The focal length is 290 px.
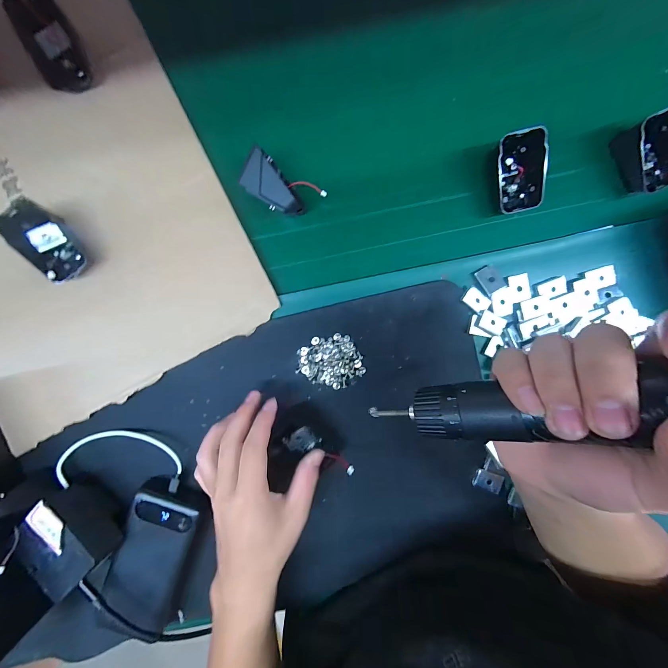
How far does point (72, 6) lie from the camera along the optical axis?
293 mm

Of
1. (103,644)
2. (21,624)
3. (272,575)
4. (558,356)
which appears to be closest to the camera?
(558,356)

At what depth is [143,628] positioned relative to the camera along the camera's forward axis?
0.979 ft

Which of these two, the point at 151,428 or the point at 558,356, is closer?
the point at 558,356

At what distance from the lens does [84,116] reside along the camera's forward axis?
292mm

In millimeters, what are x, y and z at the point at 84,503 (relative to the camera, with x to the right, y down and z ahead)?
(-242, 164, 285)

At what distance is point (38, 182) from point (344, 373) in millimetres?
369

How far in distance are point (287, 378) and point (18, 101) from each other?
1.242 feet

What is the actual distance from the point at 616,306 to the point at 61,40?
59.6cm

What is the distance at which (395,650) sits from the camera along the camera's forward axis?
0.22 m

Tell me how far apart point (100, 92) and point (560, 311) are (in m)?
0.52

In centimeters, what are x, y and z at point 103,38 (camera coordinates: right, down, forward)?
(-23.2, -29.8, 29.7)

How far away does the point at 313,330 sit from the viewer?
0.31 meters

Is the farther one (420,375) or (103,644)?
(103,644)

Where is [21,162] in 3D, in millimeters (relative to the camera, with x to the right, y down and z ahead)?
(-321, -177, 302)

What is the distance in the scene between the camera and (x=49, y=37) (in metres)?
0.27

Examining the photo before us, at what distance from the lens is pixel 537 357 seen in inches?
5.78

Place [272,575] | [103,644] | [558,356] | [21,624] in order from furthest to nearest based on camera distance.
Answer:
[103,644] > [21,624] > [272,575] > [558,356]

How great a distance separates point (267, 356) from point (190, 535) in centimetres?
19.7

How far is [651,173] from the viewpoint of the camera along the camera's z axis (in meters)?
0.29

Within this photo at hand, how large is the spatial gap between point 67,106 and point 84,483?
38.2 centimetres

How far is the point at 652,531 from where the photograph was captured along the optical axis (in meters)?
0.22
